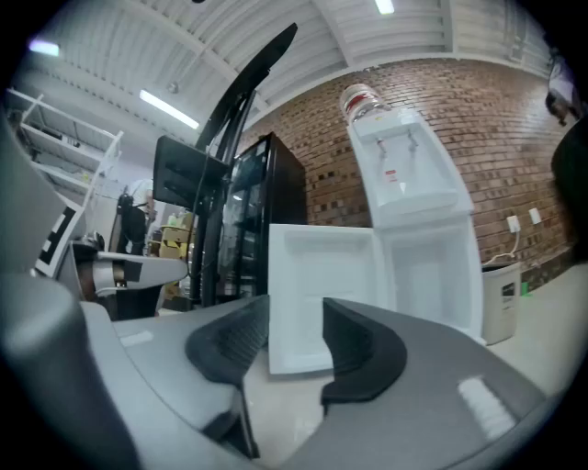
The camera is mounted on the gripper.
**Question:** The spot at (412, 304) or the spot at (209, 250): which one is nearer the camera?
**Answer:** spot at (412, 304)

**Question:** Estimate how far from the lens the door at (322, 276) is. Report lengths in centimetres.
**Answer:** 31.9

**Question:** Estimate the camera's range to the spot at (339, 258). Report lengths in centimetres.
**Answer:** 33.5

